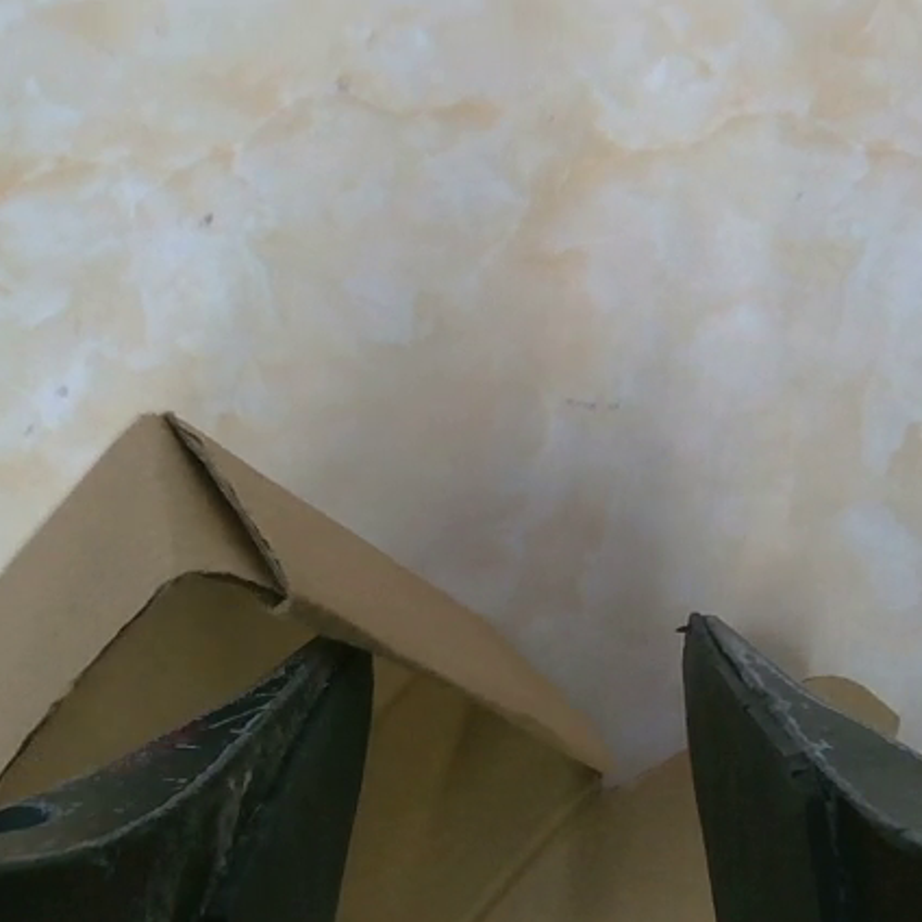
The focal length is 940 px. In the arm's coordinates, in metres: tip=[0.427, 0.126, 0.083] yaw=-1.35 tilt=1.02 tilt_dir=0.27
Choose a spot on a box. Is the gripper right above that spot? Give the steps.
Box: pixel (522, 890)
Going straight down, the gripper lands at: (554, 639)
Offset right in the image ≈ -0.007 m
Offset up in the image ≈ -0.052 m
Image right, in the arm's axes = (cos(yaw), sin(yaw)) = (cos(-1.35), sin(-1.35)) = (0.219, -0.976)
Image up, in the arm's axes = (-sin(yaw), cos(yaw)) = (0.976, 0.219)
Move = offset right × image right + offset up × image up = -0.007 × (0.219, -0.976) + (-0.052) × (0.976, 0.219) = (-0.052, -0.005) m
Goal = tip + move = (0.427, 0.126) + (-0.052, -0.005) = (0.375, 0.121) m
Distance to move = √((-0.052)² + (-0.005)²) = 0.052 m
Lined up (within 0.02 m)? 0.052 ≥ 0.02, so no
